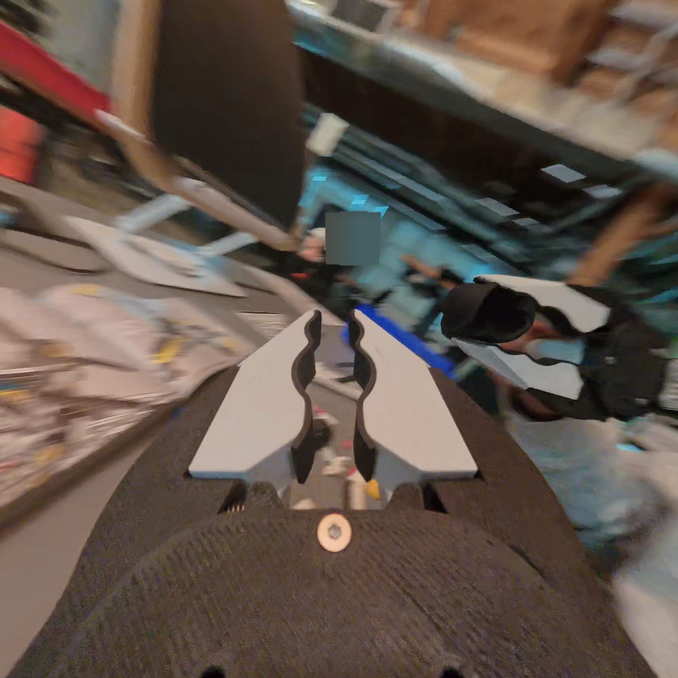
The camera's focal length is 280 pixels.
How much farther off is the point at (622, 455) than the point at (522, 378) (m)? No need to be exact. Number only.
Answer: 0.09
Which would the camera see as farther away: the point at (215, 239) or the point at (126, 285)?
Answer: point at (215, 239)
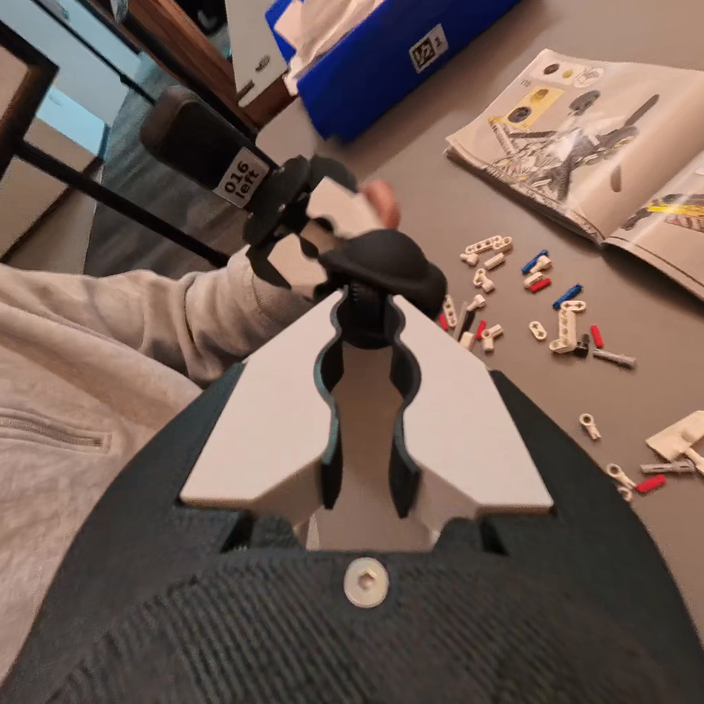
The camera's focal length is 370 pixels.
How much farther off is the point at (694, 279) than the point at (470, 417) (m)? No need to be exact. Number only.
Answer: 0.14
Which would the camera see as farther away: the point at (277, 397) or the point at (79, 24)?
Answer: point at (79, 24)
